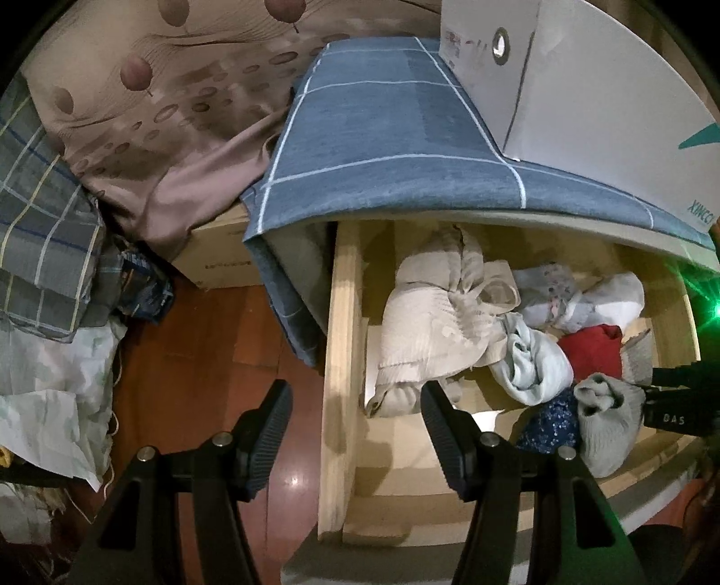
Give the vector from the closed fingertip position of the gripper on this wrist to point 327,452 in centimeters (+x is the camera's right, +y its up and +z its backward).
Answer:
(-1.6, -5.1, -1.8)

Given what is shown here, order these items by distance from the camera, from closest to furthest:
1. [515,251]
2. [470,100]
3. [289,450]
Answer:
1. [470,100]
2. [515,251]
3. [289,450]

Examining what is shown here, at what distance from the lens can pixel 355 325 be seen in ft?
0.637

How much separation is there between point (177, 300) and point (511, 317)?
0.779 meters

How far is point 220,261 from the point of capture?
0.526 meters

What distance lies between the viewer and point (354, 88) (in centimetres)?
17.3

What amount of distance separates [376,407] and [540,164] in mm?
205

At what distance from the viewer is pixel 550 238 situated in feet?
0.882

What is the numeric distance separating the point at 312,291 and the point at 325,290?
0.013m

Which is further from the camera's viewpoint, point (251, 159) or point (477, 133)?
point (251, 159)

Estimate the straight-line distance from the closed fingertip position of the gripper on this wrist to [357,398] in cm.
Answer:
8.3

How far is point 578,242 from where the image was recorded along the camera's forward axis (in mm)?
264

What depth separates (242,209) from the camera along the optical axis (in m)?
0.417

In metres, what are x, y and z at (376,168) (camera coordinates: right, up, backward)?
(0.011, 0.070, -0.127)

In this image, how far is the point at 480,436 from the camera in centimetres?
7.4

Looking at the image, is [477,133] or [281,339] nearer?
[477,133]

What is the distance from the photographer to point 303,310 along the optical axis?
9.64 inches

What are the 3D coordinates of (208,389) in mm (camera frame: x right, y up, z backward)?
(-345, -192, -570)

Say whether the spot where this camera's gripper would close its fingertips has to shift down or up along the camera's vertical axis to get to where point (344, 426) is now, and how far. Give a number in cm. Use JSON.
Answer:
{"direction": "down", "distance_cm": 3.7}

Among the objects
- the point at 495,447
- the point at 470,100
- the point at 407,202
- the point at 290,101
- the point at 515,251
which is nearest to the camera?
the point at 495,447

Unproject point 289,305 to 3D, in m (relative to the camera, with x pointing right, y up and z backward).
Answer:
(-0.053, 0.002, -0.222)

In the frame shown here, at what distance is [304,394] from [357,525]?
0.440 m

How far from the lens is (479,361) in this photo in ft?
0.566

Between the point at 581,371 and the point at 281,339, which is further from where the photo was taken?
the point at 281,339

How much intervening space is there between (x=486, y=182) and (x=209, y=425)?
26.41 inches

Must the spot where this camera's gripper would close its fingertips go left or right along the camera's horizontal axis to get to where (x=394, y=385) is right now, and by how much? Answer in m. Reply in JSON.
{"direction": "right", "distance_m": 0.028}

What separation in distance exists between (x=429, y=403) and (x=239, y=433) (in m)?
0.072
